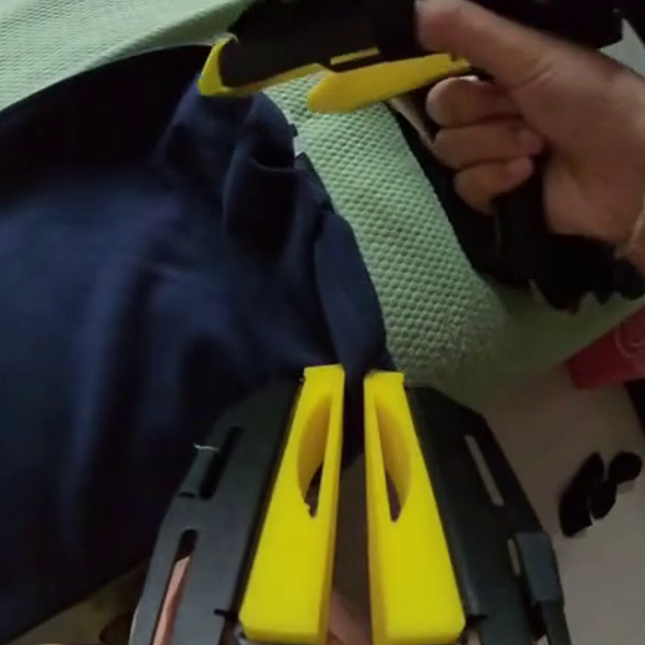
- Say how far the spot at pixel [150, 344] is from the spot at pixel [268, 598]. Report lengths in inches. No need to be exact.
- 5 in.
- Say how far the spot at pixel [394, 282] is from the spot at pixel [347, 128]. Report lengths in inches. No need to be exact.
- 4 in.
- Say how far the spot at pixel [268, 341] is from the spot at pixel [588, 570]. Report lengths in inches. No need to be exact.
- 41 in.
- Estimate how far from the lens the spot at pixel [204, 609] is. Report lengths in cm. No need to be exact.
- 6 cm.
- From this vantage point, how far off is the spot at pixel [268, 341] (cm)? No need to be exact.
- 19 cm.
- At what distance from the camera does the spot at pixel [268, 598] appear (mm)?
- 60 mm.
